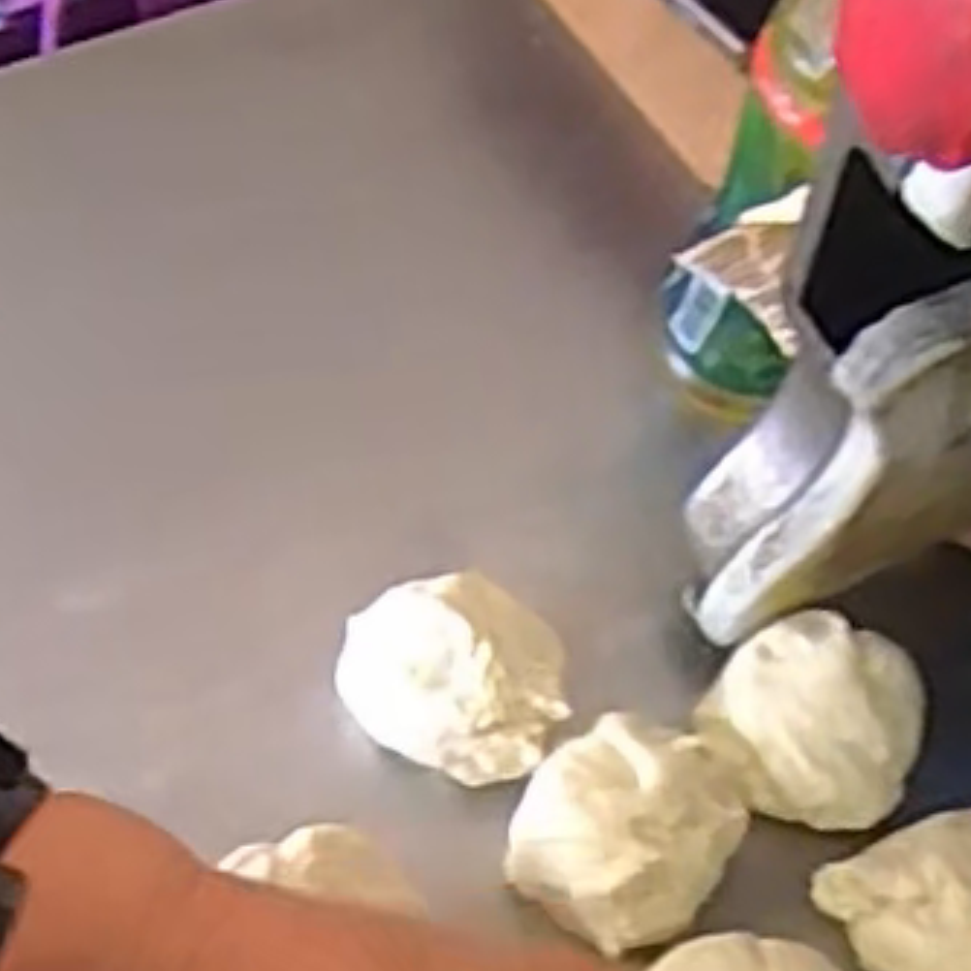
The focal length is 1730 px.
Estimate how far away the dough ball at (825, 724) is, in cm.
56.8
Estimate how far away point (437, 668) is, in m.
0.546
